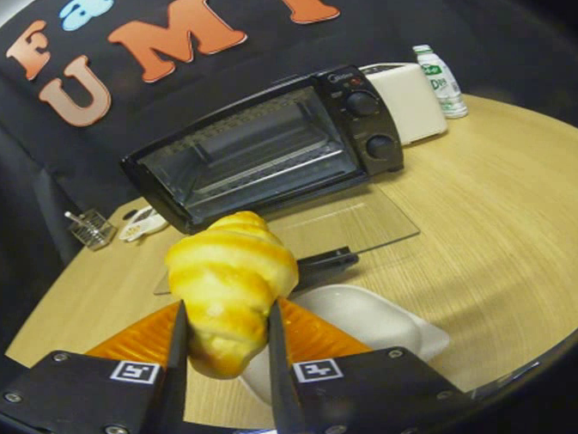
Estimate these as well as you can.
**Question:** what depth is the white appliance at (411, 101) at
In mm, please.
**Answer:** around 359 mm

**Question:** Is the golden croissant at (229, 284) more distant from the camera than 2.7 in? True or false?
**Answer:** true

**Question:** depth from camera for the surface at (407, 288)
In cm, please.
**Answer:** around 21.2 cm

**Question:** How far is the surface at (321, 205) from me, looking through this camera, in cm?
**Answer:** around 37.3 cm

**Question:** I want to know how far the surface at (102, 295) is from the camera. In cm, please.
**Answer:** around 41.3 cm

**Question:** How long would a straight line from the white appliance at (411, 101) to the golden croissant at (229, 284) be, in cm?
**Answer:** around 39.8 cm

